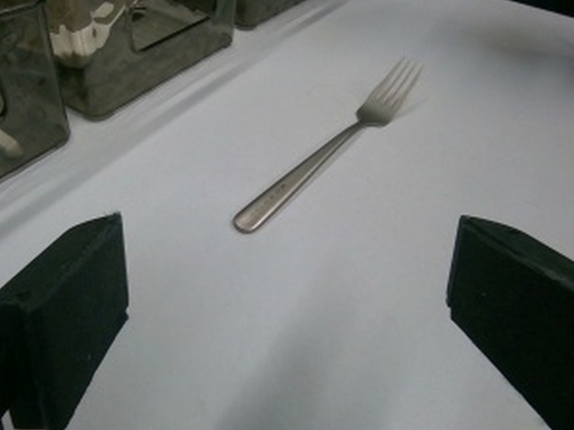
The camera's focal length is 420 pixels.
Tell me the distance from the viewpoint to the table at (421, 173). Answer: 10.2 inches
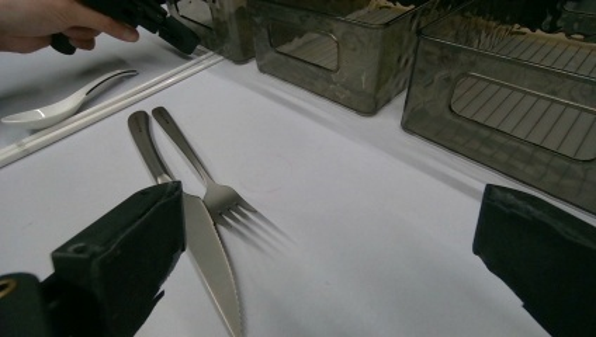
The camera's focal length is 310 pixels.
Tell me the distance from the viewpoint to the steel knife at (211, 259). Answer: 6.9 inches
